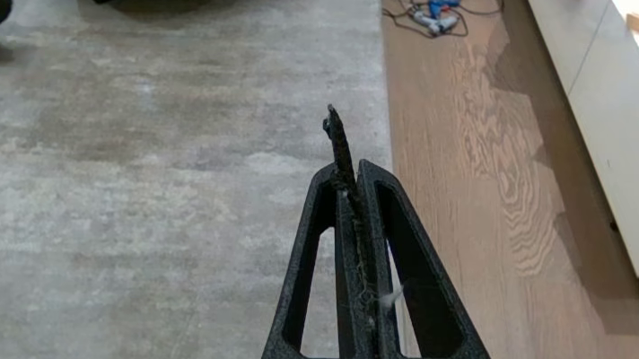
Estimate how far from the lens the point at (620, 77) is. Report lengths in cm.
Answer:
129.4 centimetres
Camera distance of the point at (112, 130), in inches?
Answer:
62.7 inches
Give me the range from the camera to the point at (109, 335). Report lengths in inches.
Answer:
46.3 inches
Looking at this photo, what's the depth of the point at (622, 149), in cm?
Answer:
127.0 centimetres
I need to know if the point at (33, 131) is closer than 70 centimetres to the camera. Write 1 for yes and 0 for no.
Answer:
0
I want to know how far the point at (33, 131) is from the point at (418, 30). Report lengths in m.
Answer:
1.224 metres
